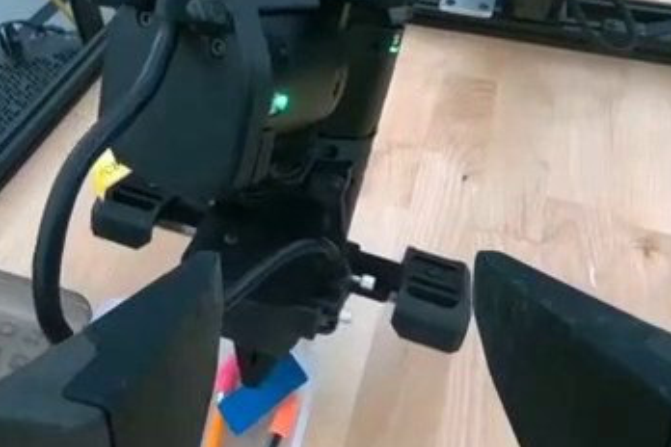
Q1. For alignment with the tiny blue eraser near <247, 405>, how should the TCP move across and up or down in its own frame?
A1. Left by 0.036 m, then down by 0.177 m

Q2. depth from camera for the tiny blue eraser near <247, 405>
A2. 0.337 m

